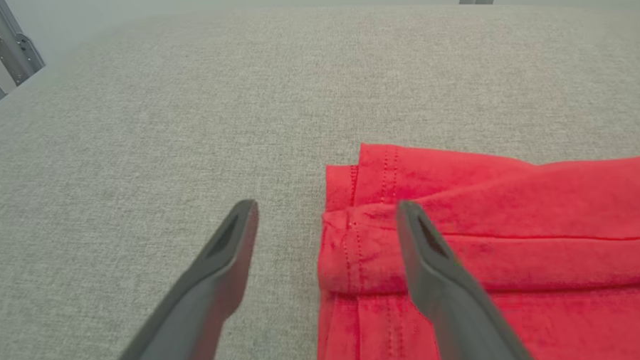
> Pixel (x=124, y=11) — depth? Round it.
67 cm
> I want to know how far pixel (x=189, y=128) is from the camera. Round it.
22 cm
> Is it pixel (x=176, y=122) or pixel (x=302, y=291) that's closer to the camera?
pixel (x=302, y=291)
> Estimate the distance that separates pixel (x=453, y=78) and pixel (x=124, y=11). Round it.
69 cm
